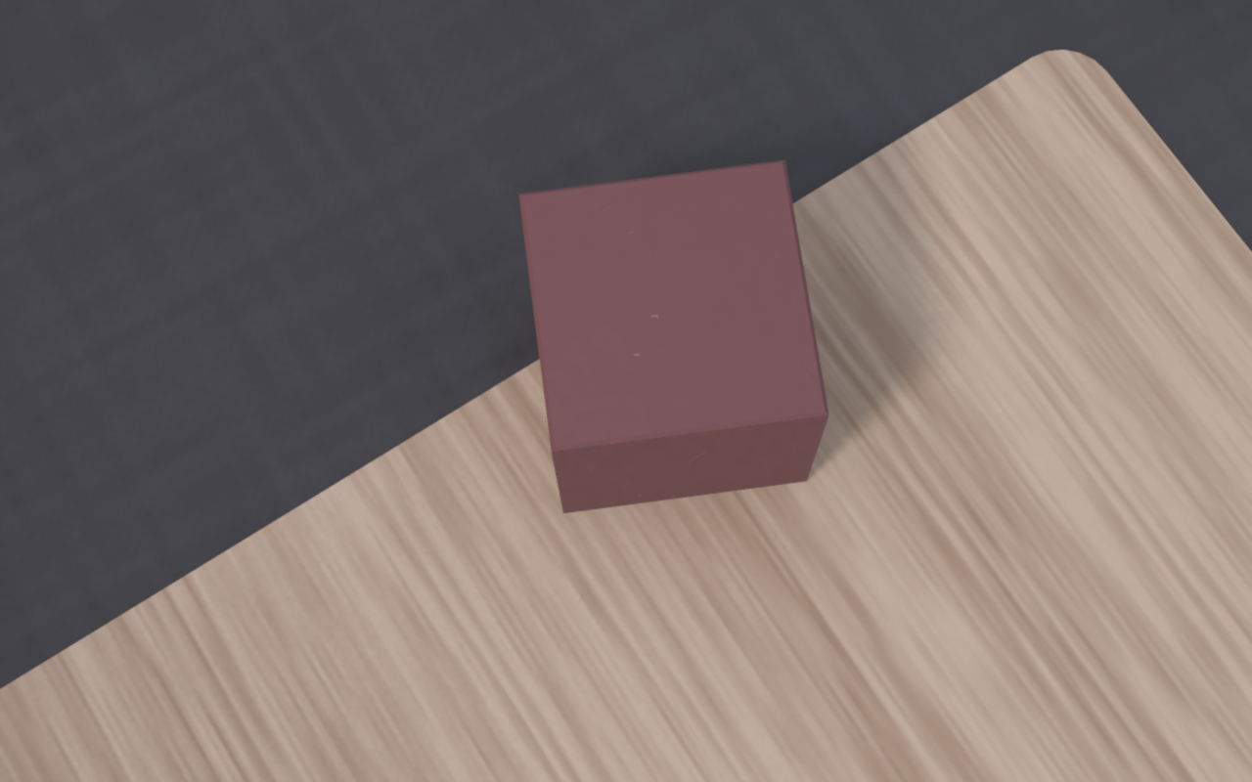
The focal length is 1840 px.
Operator: Test: the block width greater than 0.079 m? Yes or no?
Robot: no
Operator: Work out how far the block is from the camera's viewpoint.
Robot: 0.271 m, roughly.
